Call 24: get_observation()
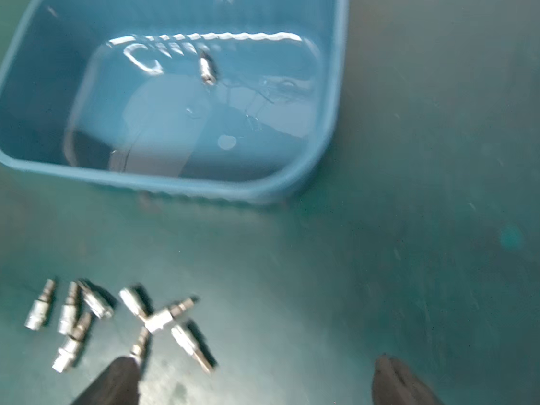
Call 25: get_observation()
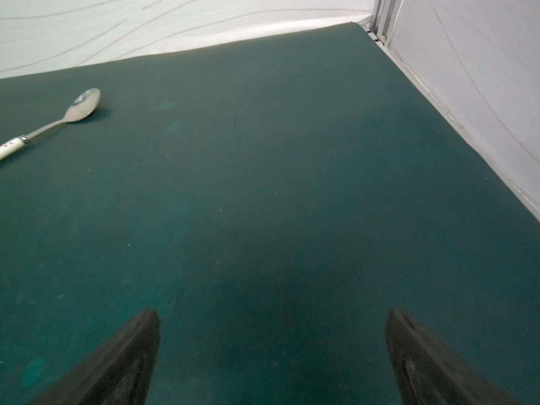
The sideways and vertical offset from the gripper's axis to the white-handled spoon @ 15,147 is 29.6 cm to the left and 0.8 cm up.
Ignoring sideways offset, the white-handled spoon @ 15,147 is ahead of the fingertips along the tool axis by 20.1 cm.
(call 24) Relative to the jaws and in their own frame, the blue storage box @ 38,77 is 17.8 cm to the left, 5.1 cm up and 21.6 cm forward.
